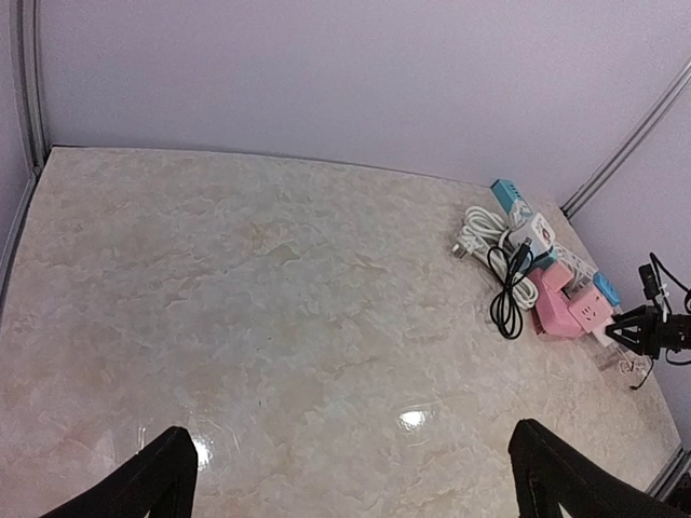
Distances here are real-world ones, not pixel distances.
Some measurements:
[request] If I drew a straight line from point (543, 176) to point (312, 273), how long would it be?
[reply] approx. 65.2 centimeters
[request] Depth check: is point (14, 290) in front of point (266, 158) from the camera's point of view? Reply YES or NO.
[reply] YES
[request] Range to point (543, 176)?
[reply] approx. 81.2 centimeters
[request] What distance is point (312, 273) from the camera at?
[reply] approx. 46.6 centimeters
[request] For this photo, is point (39, 446) or point (55, 222) closer to the camera?
[reply] point (39, 446)
[request] What's the distance to point (532, 259) from the camera position?
[reply] approx. 55.3 centimeters
